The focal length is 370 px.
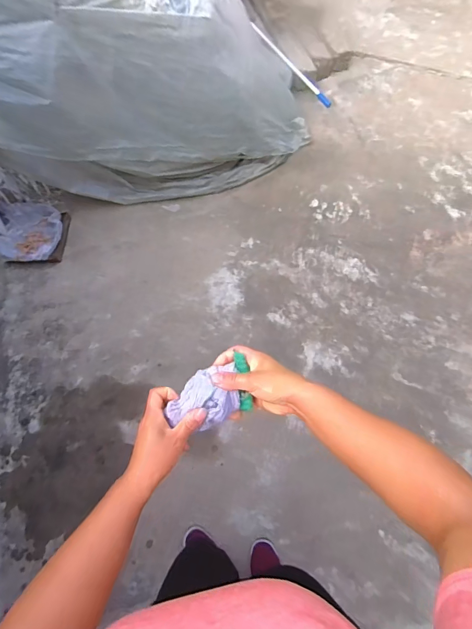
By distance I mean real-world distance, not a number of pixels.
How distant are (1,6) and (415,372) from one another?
6.637 ft

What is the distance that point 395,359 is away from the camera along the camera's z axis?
4.872ft

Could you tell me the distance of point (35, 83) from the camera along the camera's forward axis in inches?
54.28

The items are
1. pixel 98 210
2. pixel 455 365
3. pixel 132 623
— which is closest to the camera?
pixel 132 623

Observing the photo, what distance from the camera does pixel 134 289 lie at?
168.3cm

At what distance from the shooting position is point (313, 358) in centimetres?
155.1

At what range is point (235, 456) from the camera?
4.584ft

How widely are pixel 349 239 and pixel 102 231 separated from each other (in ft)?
3.972

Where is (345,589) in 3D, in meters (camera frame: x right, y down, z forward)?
(0.356, 0.892, 1.190)

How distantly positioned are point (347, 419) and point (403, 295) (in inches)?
54.20

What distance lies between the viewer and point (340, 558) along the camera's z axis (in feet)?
4.039

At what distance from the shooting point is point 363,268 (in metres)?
1.712

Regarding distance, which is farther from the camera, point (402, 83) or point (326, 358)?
point (402, 83)

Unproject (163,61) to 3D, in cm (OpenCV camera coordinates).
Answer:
(-29.4, -102.5, 148.5)

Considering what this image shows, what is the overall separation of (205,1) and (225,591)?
179.2 cm

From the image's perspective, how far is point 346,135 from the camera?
2050 millimetres

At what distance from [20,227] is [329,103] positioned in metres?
1.763

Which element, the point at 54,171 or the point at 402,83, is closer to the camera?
the point at 54,171

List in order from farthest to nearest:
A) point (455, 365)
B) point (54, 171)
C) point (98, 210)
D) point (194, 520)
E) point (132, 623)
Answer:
point (98, 210) → point (54, 171) → point (455, 365) → point (194, 520) → point (132, 623)

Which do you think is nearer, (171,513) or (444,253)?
(171,513)

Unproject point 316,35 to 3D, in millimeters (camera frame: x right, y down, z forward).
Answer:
(451, -1572, 2066)

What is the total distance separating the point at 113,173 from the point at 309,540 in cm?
173.1

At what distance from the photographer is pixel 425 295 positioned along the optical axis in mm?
1640
